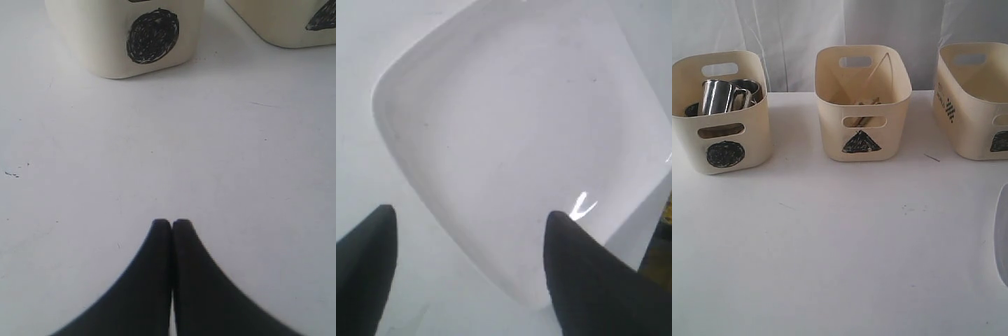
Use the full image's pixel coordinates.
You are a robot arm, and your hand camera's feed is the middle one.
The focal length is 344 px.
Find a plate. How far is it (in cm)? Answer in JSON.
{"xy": [536, 125], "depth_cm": 29.8}
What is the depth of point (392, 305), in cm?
9.6
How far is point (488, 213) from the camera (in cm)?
27.9
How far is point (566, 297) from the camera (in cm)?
10.0
